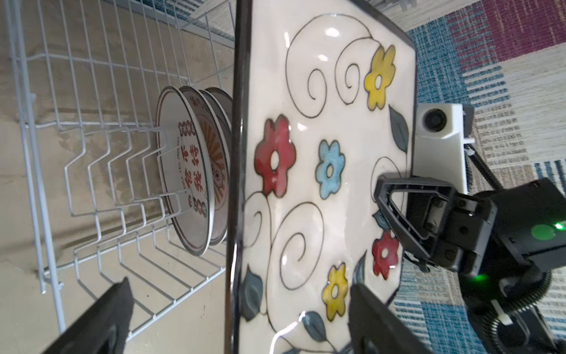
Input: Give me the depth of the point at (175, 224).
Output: It's about 395 millimetres away.
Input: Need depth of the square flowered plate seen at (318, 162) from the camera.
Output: Approximately 158 millimetres.
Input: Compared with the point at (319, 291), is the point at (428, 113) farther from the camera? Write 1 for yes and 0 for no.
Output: 1
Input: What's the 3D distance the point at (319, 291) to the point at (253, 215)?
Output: About 80 millimetres apart.
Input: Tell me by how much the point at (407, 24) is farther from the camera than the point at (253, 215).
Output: It's 559 millimetres deeper.
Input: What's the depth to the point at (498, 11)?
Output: Around 606 millimetres.
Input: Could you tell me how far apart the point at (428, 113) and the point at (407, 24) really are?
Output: The distance is about 509 millimetres.
